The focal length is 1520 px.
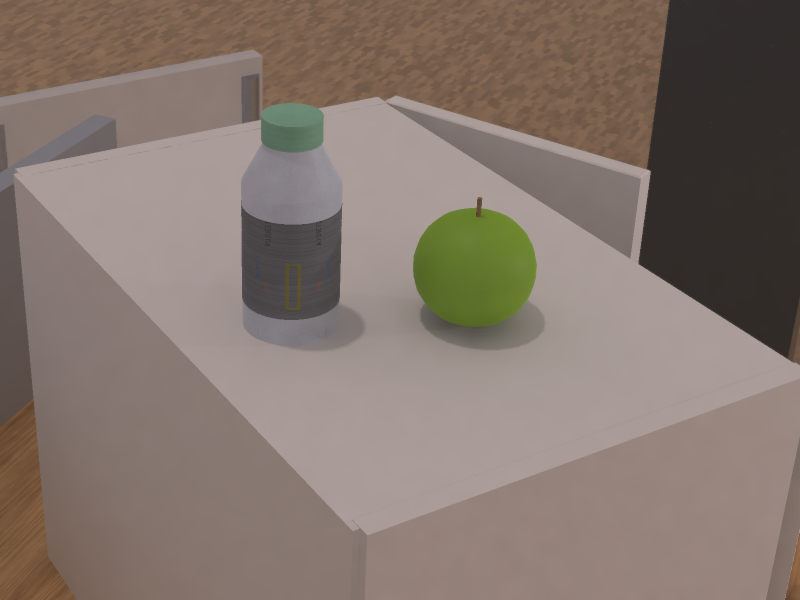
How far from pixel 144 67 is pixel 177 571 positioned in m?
3.73

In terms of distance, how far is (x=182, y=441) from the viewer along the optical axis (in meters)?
0.78

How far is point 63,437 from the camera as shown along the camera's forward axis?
964 mm

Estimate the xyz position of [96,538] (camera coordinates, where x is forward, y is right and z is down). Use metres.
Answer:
(0.955, -0.191, 0.150)

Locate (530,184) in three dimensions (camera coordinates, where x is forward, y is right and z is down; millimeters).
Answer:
(1009, 87, -77)

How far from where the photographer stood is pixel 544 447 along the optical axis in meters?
0.69

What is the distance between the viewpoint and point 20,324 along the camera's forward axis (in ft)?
3.93

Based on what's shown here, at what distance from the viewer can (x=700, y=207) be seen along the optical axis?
2.78 m

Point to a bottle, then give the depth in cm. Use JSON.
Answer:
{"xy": [291, 231], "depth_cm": 73.0}

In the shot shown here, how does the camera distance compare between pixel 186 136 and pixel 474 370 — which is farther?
pixel 186 136

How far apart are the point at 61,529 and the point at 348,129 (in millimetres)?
331

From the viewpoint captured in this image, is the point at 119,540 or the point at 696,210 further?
the point at 696,210

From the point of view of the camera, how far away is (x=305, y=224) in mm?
729

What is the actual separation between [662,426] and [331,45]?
403.4cm

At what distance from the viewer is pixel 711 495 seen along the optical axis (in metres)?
0.76

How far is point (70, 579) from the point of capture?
3.382 ft

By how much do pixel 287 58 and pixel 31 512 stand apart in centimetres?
353.1
